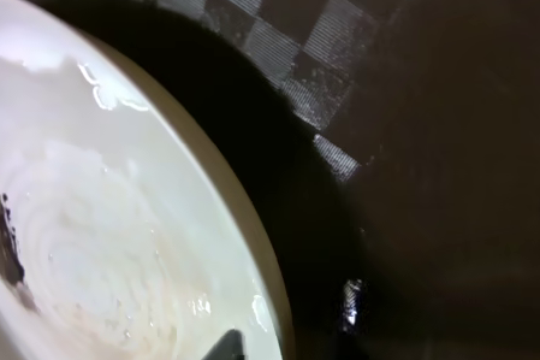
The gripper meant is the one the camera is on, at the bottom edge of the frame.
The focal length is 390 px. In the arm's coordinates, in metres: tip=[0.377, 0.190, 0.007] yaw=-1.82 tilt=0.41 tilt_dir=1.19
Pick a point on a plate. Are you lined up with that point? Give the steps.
Plate: pixel (113, 243)
Spot straight below the gripper: (309, 314)
Error right in the image ≈ -0.057 m
Error up in the image ≈ 0.014 m
Image right, in the arm's axes = (cos(yaw), sin(yaw)) = (cos(-1.82), sin(-1.82)) = (-0.247, -0.969)
Image up, in the arm's axes = (-sin(yaw), cos(yaw)) = (0.969, -0.247)
Move = error right × image right + error up × image up = -0.057 × (-0.247, -0.969) + 0.014 × (0.969, -0.247) = (0.028, 0.052) m
Target = tip + move = (0.377, 0.190) + (0.028, 0.052) = (0.405, 0.242) m
Length of the move = √(0.028² + 0.052²) = 0.059 m
Lined up (within 0.02 m)? 0.059 ≥ 0.02, so no
